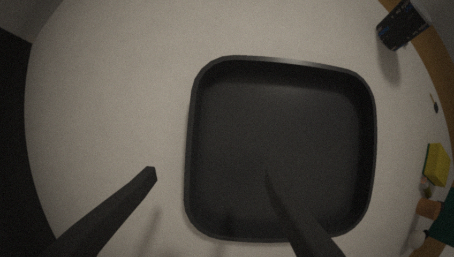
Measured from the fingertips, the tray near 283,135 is 11.8 centimeters away.
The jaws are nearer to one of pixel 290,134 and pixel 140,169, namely pixel 290,134.
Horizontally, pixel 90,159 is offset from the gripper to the left.
